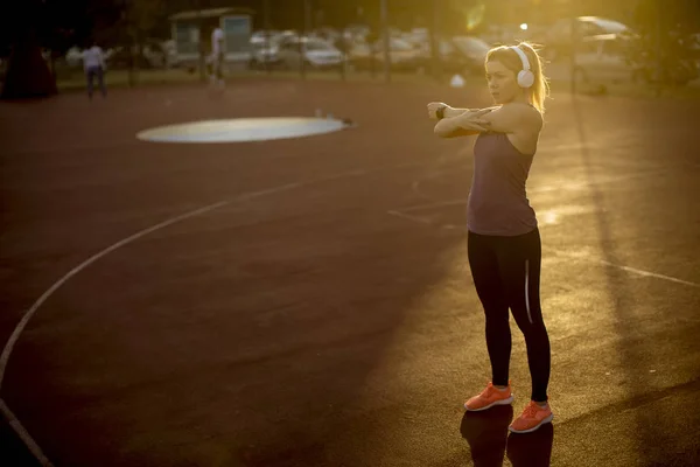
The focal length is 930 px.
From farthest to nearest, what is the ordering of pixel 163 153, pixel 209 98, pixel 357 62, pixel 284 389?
pixel 357 62 > pixel 209 98 > pixel 163 153 > pixel 284 389

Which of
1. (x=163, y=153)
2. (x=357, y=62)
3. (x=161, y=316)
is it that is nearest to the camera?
(x=161, y=316)

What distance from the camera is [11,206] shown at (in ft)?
46.5

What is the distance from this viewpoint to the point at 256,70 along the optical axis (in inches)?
2281

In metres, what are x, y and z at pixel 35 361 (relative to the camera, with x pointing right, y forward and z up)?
(-2.44, 7.23, -0.99)

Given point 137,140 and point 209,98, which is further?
point 209,98

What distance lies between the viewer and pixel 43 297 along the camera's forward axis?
907 cm

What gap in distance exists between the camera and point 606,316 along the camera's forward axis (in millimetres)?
7781

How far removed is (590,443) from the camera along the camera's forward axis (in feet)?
17.6

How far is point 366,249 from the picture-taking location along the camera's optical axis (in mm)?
10523

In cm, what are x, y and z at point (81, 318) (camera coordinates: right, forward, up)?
(-241, 834, -76)

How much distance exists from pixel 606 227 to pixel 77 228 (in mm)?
6751

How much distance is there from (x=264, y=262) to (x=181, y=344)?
2.74 m

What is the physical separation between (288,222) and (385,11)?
31.1 meters

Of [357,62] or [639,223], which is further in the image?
[357,62]

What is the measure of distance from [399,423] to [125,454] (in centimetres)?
167

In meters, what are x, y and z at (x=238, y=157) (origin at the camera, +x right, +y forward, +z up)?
(-2.23, 18.69, 1.53)

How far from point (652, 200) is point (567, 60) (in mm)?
32741

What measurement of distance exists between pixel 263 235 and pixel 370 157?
6.84 meters

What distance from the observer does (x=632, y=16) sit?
95.3 feet

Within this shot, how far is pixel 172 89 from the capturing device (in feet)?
140

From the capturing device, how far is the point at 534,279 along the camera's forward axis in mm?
5406
